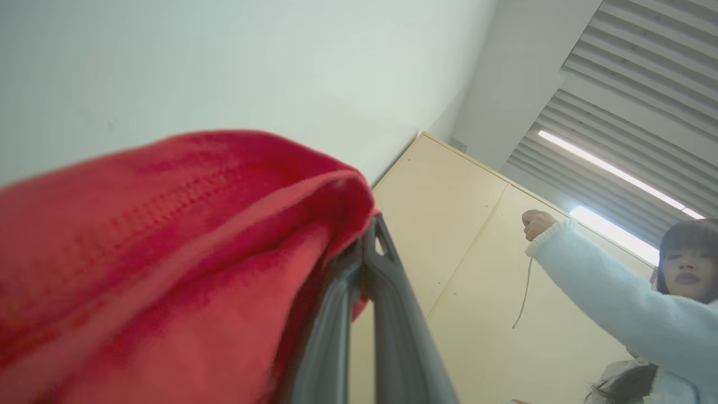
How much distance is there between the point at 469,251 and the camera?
978 millimetres

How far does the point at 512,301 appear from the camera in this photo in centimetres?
90.5

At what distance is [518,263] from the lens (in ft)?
3.146
